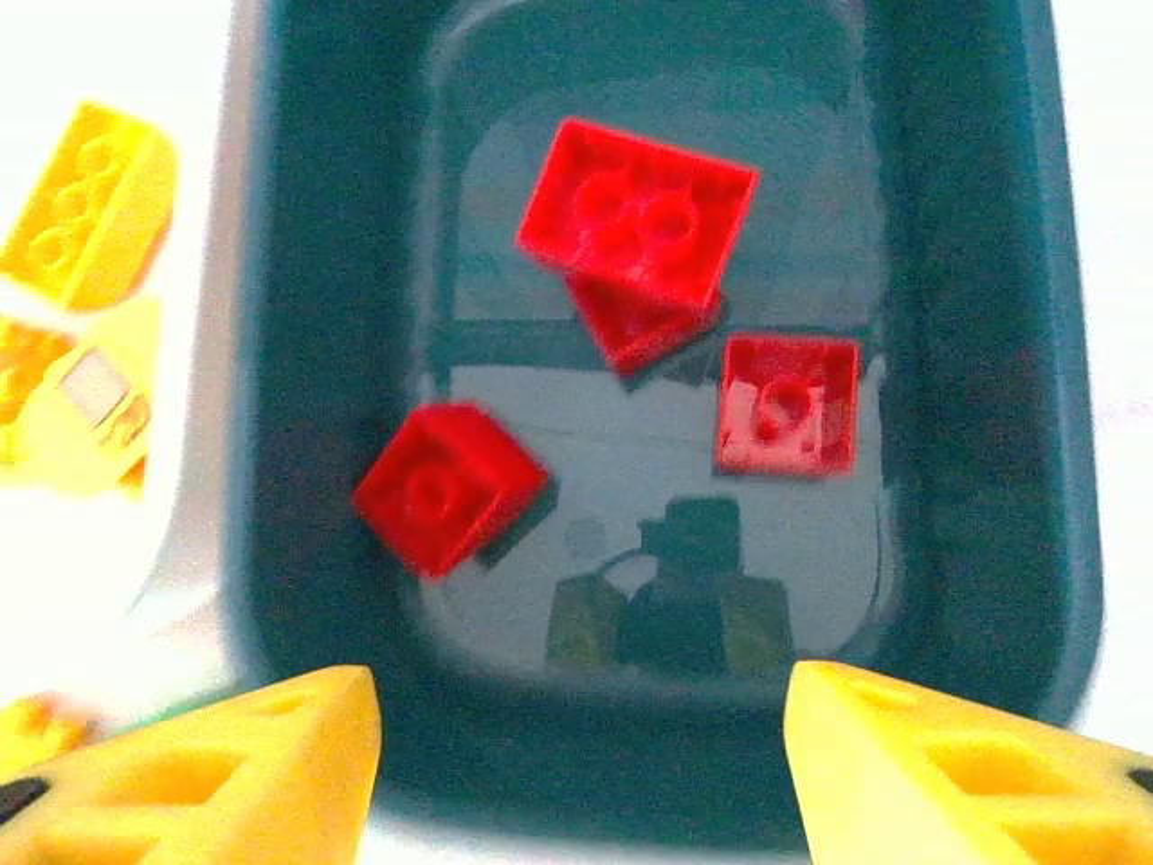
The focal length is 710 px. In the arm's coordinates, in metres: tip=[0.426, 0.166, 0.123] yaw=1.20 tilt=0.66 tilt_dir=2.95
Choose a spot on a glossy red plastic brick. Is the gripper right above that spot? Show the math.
Glossy red plastic brick: pixel (454, 478)
Where the gripper would land: (631, 634)
Offset right in the picture ≈ -0.043 m
Offset up in the picture ≈ 0.041 m
Picture right, in the arm's axes = (cos(yaw), sin(yaw)) = (cos(1.20), sin(1.20)) = (0.362, 0.932)
Picture up, in the arm's axes = (-sin(yaw), cos(yaw)) = (-0.932, 0.362)
Move = offset right × picture right + offset up × picture up = -0.043 × (0.362, 0.932) + 0.041 × (-0.932, 0.362) = (-0.054, -0.025) m
Goal = tip + move = (0.426, 0.166) + (-0.054, -0.025) = (0.372, 0.141) m
Distance to move = √((-0.054)² + (-0.025)²) = 0.060 m
Lined up (within 0.02 m)? 0.060 ≥ 0.02, so no
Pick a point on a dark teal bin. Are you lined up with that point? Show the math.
Dark teal bin: pixel (910, 224)
Where the gripper would land: (631, 634)
Offset right in the picture ≈ 0.076 m
Offset up in the picture ≈ 0.103 m
Picture right, in the arm's axes = (cos(yaw), sin(yaw)) = (cos(1.20), sin(1.20)) = (0.362, 0.932)
Picture up, in the arm's axes = (-sin(yaw), cos(yaw)) = (-0.932, 0.362)
Move = offset right × picture right + offset up × picture up = 0.076 × (0.362, 0.932) + 0.103 × (-0.932, 0.362) = (-0.068, 0.108) m
Goal = tip + move = (0.426, 0.166) + (-0.068, 0.108) = (0.358, 0.274) m
Distance to move = √((-0.068)² + 0.108²) = 0.128 m
Lined up (within 0.02 m)? 0.128 ≥ 0.02, so no
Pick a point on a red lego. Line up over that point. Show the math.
Red lego: pixel (786, 404)
Where the gripper would land: (631, 634)
Offset right in the picture ≈ 0.042 m
Offset up in the picture ≈ 0.058 m
Picture right, in the arm's axes = (cos(yaw), sin(yaw)) = (cos(1.20), sin(1.20)) = (0.362, 0.932)
Picture up, in the arm's axes = (-sin(yaw), cos(yaw)) = (-0.932, 0.362)
Move = offset right × picture right + offset up × picture up = 0.042 × (0.362, 0.932) + 0.058 × (-0.932, 0.362) = (-0.039, 0.060) m
Goal = tip + move = (0.426, 0.166) + (-0.039, 0.060) = (0.387, 0.226) m
Distance to move = √((-0.039)² + 0.060²) = 0.072 m
Lined up before the move (within 0.02 m)? 0.072 ≥ 0.02, so no
